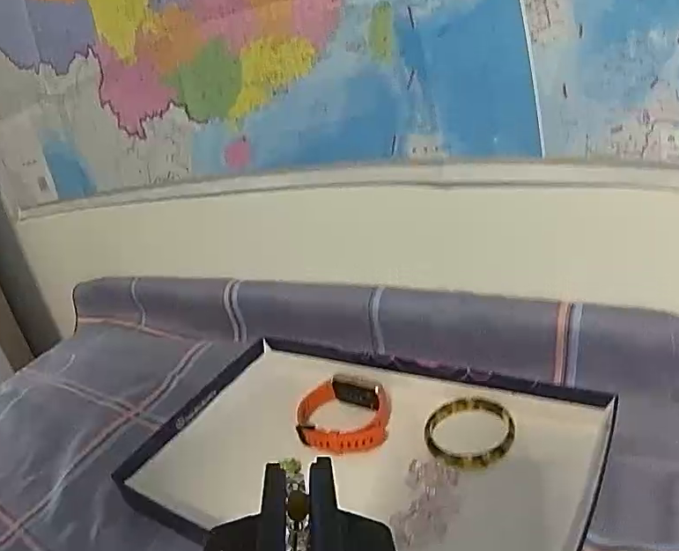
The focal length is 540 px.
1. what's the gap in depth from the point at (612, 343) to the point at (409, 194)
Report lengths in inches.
2.7 in
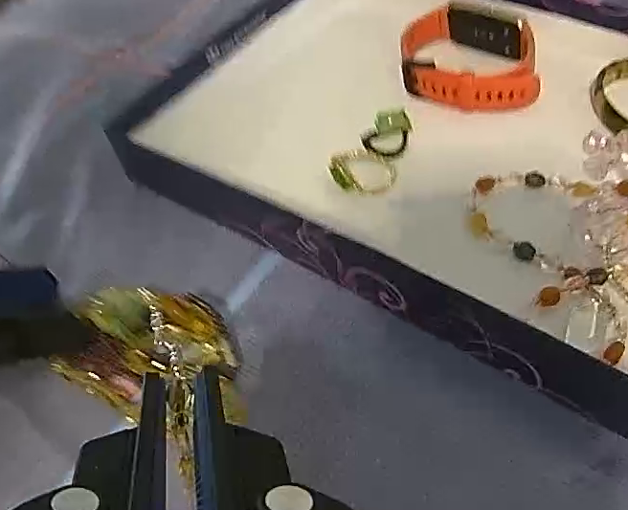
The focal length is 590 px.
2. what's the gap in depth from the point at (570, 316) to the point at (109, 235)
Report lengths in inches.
2.4 in
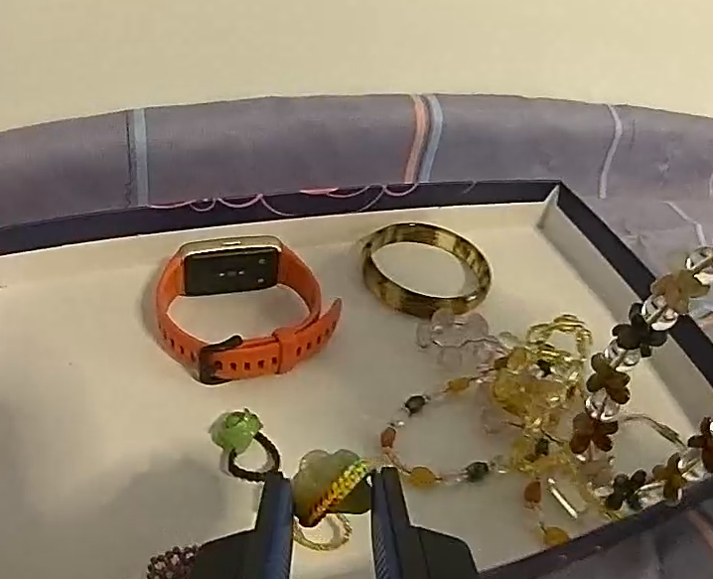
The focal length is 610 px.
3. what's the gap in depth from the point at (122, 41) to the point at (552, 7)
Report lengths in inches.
3.3 in
